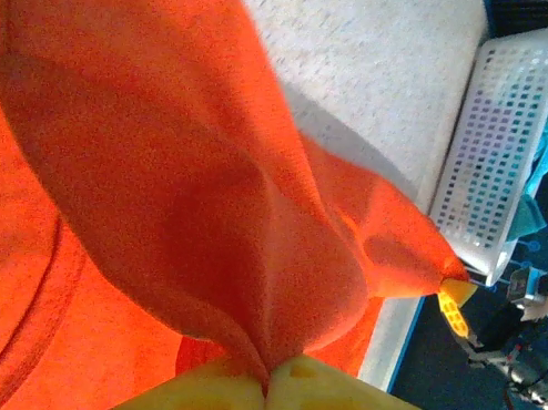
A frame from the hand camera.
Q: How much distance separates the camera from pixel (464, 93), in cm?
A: roughly 59.8cm
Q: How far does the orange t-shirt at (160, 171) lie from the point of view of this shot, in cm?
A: roughly 14.7cm
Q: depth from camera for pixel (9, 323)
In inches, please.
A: roughly 6.7in
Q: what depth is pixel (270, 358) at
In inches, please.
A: roughly 3.3in
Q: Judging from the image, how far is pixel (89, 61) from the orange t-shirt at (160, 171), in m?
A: roughly 0.050m
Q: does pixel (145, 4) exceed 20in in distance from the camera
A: no
